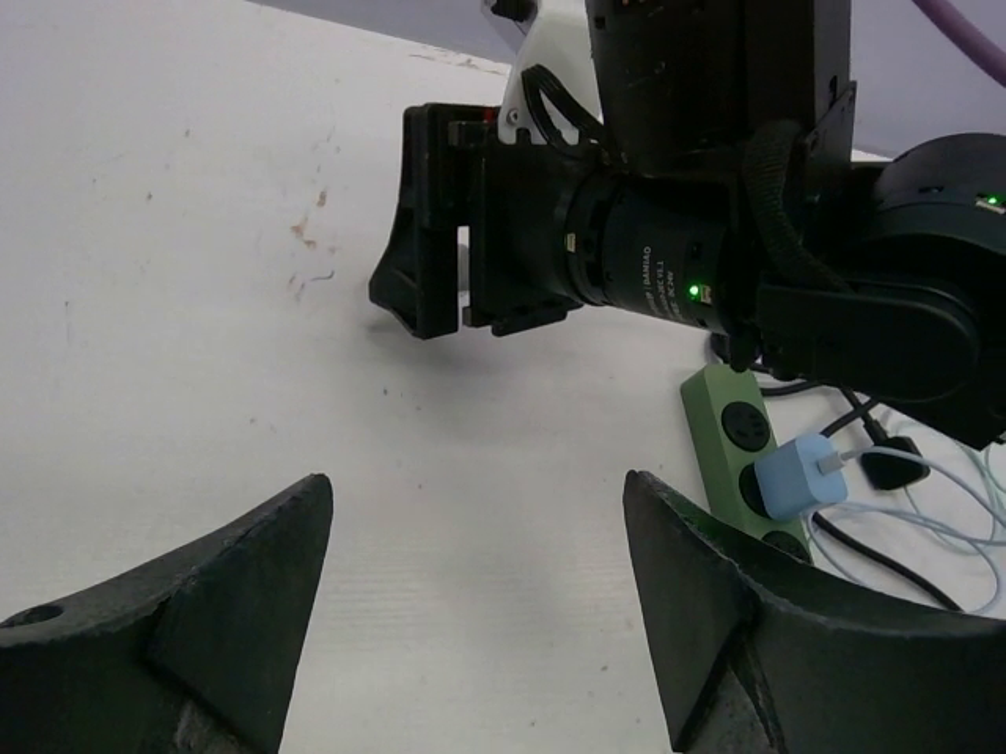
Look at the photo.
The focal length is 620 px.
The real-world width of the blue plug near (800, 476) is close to 5.4 cm.
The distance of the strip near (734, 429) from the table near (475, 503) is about 17.9 cm.
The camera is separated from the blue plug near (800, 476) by 35.5 cm.
